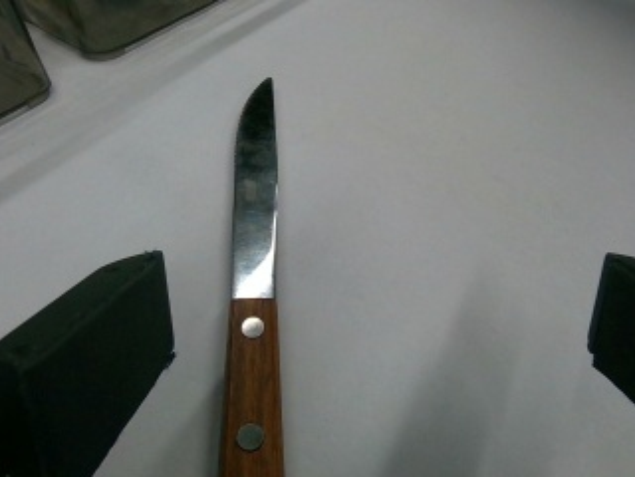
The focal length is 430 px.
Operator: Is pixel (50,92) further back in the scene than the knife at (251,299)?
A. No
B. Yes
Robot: B
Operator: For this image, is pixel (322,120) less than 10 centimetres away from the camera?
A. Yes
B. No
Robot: B
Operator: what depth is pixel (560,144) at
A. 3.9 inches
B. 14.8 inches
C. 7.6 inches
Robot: C
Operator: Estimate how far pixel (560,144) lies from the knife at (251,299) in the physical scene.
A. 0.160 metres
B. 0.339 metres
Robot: A
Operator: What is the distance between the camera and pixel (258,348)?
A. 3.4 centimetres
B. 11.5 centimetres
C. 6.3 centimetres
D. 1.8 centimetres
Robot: B
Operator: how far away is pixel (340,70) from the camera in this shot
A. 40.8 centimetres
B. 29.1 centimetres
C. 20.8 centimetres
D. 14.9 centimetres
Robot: C
